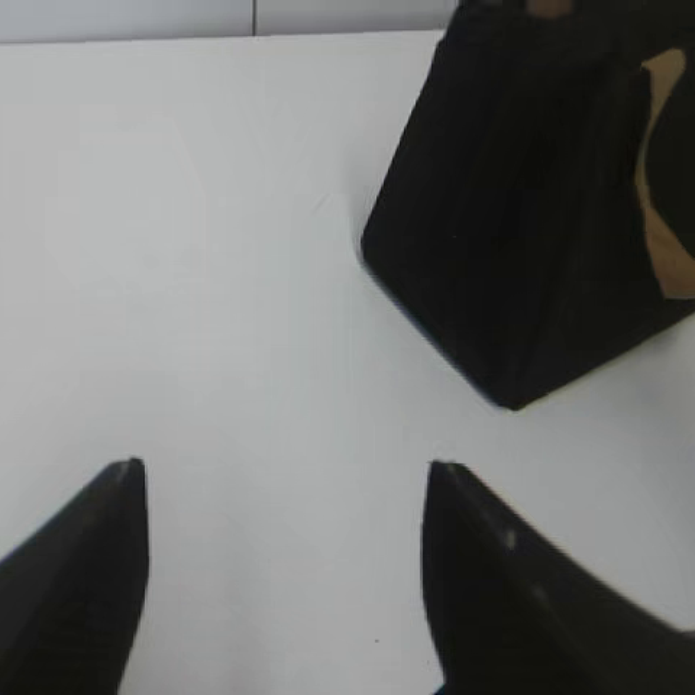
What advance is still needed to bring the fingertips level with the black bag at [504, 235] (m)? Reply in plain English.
About 0.244 metres, forward only.
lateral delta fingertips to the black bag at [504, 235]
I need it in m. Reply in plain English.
From here, 0.109 metres to the right.
